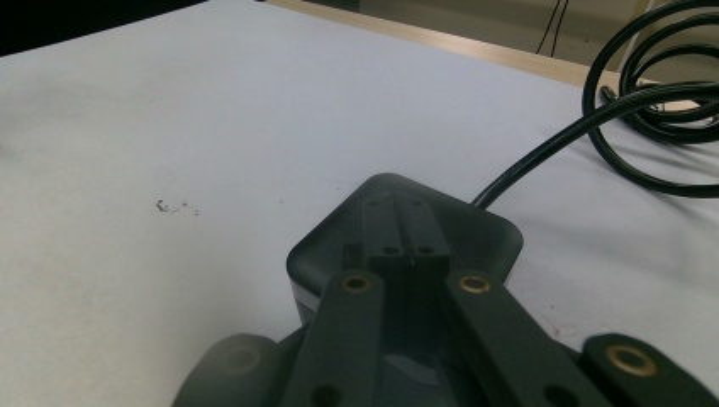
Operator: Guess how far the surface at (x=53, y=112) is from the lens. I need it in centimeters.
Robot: Approximately 30.4cm.
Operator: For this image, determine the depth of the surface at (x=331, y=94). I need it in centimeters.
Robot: Approximately 31.2cm.
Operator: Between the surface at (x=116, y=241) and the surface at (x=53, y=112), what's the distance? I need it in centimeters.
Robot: Approximately 18.8cm.
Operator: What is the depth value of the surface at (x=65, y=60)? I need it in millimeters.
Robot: Approximately 386mm.
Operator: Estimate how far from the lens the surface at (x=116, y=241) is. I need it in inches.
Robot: Approximately 7.8in.
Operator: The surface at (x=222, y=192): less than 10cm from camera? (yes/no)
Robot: No.
